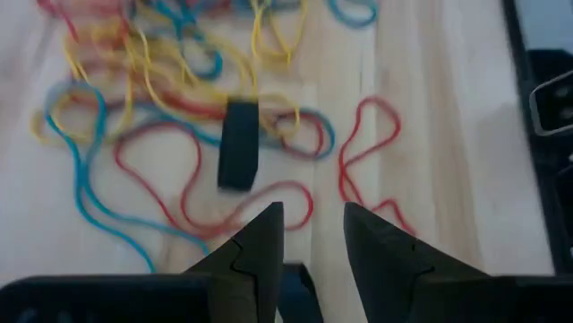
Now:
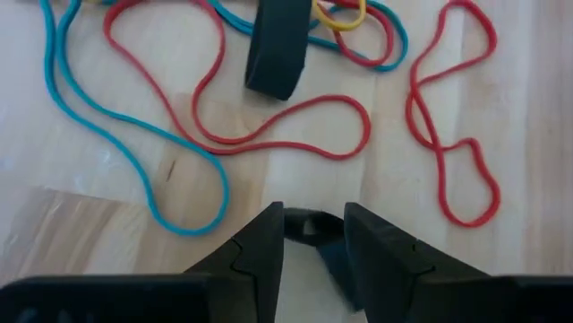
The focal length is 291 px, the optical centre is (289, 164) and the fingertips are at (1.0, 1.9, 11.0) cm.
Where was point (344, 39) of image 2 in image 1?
[287, 140]
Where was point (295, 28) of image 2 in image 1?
[251, 135]
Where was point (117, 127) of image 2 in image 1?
[127, 228]
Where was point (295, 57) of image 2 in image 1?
[252, 157]
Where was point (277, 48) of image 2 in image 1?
[238, 151]
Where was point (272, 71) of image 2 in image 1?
[237, 169]
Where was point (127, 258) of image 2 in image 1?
out of view
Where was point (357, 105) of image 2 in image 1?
[303, 186]
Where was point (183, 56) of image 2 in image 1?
[172, 168]
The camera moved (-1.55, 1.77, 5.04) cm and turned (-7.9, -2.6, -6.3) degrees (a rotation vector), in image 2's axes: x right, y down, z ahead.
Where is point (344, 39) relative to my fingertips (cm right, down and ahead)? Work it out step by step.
In image 1: (287, 140)
Lens distortion: small
Corrected for the turn = (287, 140) rotated by (7.9, 2.6, 6.3) degrees = (305, 100)
Parallax in y = 100 - 39 = 61 px
Pixels from centre = 100 - 164 = -64 px
Depth = (focal length * move down - pixels from centre * move ahead) / parallax = (291 * 1.77 - (-64) * 5.04) / 61 = (515.07 - (-322.56)) / 61 = 837.63 / 61 = 13.7 cm
Right of the camera = (x - centre x) * depth / focal length = (344 - 289) * 13.7 / 291 = 2.6 cm
Down from the camera = (y - centre y) * depth / focal length = (39 - 164) * 13.7 / 291 = -5.9 cm
From the fingertips = (right, down, depth) - fingertips = (2.6, -5.9, 13.7) - (1.0, 1.9, 11.0) = (1.6, -7.8, 2.7) cm
Between the fingers? no
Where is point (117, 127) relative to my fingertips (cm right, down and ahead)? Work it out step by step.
In image 1: (127, 228)
Lens distortion: small
Corrected for the turn = (127, 228) rotated by (7.9, 2.6, 6.3) degrees = (143, 169)
Parallax in y = 169 - 127 = 42 px
Pixels from centre = 169 - 164 = 5 px
Depth = (focal length * move down - pixels from centre * move ahead) / parallax = (291 * 1.77 - 5 * 5.04) / 42 = (515.07 - 25.2) / 42 = 489.87 / 42 = 11.7 cm
Right of the camera = (x - centre x) * depth / focal length = (117 - 289) * 11.7 / 291 = -6.9 cm
Down from the camera = (y - centre y) * depth / focal length = (127 - 164) * 11.7 / 291 = -1.5 cm
From the fingertips = (right, down, depth) - fingertips = (-6.9, -1.5, 11.7) - (1.0, 1.9, 11.0) = (-7.9, -3.4, 0.7) cm
Between the fingers? no
